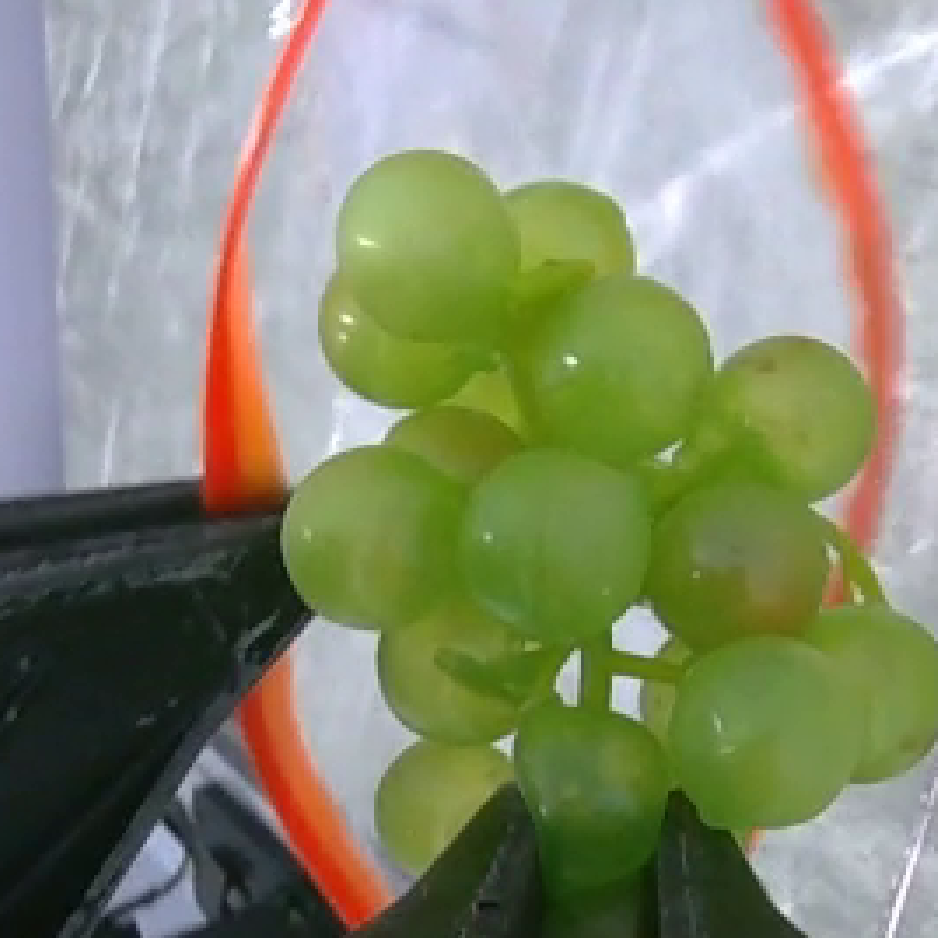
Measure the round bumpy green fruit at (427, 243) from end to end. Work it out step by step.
Real size ~ 1.8 cm
Edges: (427, 152), (427, 341)
Size in the image = 341 - 152 = 189 px
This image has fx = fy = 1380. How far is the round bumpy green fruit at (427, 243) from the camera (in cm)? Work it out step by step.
Depth = focal length * real size / size in the image = 1380 * 1.8 / 189 = 13.1 cm
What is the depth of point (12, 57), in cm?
60.5
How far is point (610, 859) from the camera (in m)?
0.129
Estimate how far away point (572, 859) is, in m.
0.129
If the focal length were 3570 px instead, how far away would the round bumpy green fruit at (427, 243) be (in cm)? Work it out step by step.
Depth = focal length * real size / size in the image = 3570 * 1.8 / 189 = 34.0 cm
